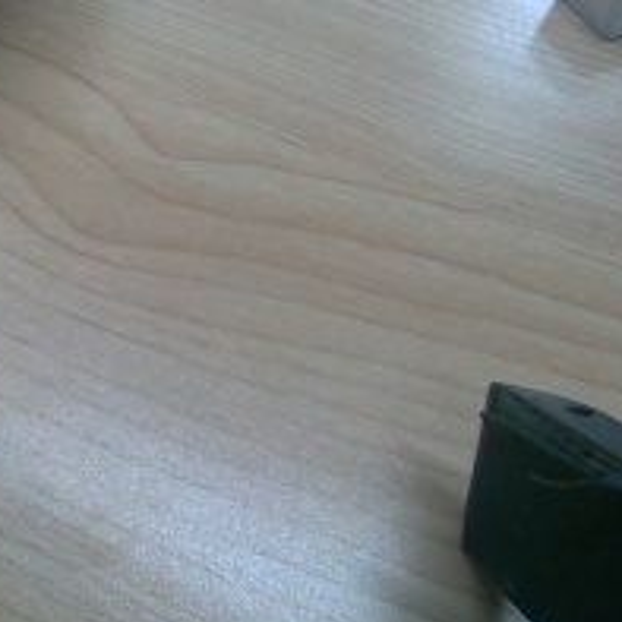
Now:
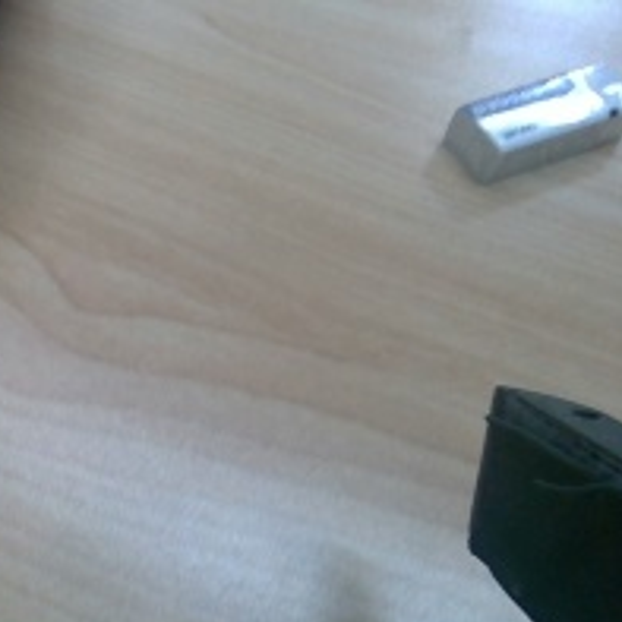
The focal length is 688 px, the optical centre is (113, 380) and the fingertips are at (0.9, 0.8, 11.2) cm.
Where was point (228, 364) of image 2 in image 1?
[338, 214]
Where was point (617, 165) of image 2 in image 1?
out of view
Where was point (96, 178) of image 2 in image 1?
[172, 25]
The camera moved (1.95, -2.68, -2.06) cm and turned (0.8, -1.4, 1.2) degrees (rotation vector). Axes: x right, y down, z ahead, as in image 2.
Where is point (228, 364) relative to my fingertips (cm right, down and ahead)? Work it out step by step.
Match in image 1: (338, 214)
Lens distortion: small
Without the rotation = (338, 214) rotated by (-0.8, 1.4, -1.2) degrees = (353, 218)
Shift in y = 218 - 364 = -146 px
Pixels from centre = 218 - 380 = -162 px
Depth = (focal length × move down - pixels from centre × move ahead) / shift = (688 × (-2.68) - (-162) × (-2.06)) / (-146) = (-1843.84 - 333.72) / (-146) = -2177.56 / (-146) = 14.9 cm
Right of the camera = (x - centre x) × depth / focal length = (228 - 113) × 14.9 / 688 = 2.5 cm
Down from the camera = (y - centre y) × depth / focal length = (364 - 380) × 14.9 / 688 = -0.3 cm
Offset = (right, down, depth) - fingertips = (2.5, -0.3, 14.9) - (0.9, 0.8, 11.2) = (1.6, -1.1, 3.7) cm
Would the fingertips close on that exact spot? no
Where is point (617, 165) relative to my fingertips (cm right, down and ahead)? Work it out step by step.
Match in image 1: out of view, so can't triangulate
Depth by eye ≈ 17.1 cm
Right of the camera ≈ 12.7 cm
Down from the camera ≈ -5.4 cm
Offset = (right, down, depth) - fingertips = (12.7, -5.4, 17.1) - (0.9, 0.8, 11.2) = (11.8, -6.2, 5.9) cm
Would the fingertips close on that exact spot? no
